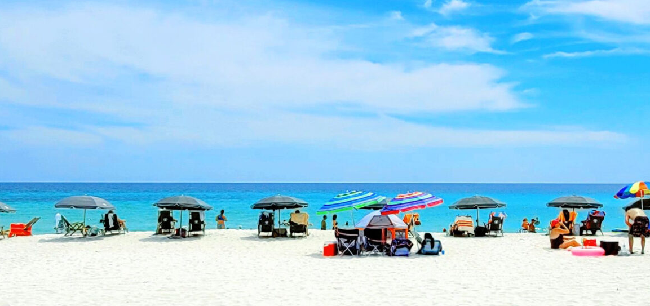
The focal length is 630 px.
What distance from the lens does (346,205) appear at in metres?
18.7

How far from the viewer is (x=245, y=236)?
20.3 metres

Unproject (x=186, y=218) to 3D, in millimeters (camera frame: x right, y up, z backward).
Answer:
(-8865, -4215, -39507)

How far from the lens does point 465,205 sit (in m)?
21.1

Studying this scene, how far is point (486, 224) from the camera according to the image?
2133 cm

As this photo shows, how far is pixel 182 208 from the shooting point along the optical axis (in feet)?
62.7

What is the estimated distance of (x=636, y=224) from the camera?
575 inches

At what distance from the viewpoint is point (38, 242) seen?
17.8m

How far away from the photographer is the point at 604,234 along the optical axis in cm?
2150

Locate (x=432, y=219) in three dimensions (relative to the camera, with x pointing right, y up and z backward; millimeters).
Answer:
(6410, -4081, -38144)

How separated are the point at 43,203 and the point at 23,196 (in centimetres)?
1716

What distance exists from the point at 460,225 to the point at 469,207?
804mm

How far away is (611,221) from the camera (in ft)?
109

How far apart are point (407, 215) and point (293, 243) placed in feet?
12.3

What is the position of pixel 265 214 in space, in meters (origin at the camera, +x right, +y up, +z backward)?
(-1.92, -1.98, -19.82)

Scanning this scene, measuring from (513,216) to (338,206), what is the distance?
3028 centimetres
